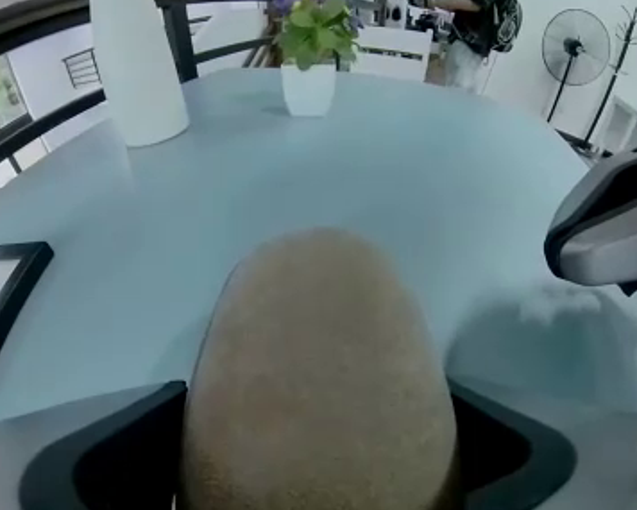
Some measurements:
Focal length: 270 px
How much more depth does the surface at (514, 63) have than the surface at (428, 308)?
230 cm
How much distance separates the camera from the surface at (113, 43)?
20 cm
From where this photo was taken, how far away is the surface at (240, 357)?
7 cm
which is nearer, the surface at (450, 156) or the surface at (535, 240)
the surface at (535, 240)
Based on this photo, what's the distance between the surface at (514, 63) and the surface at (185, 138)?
399 cm
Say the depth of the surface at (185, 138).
29 cm
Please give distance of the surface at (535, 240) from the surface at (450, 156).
13 cm
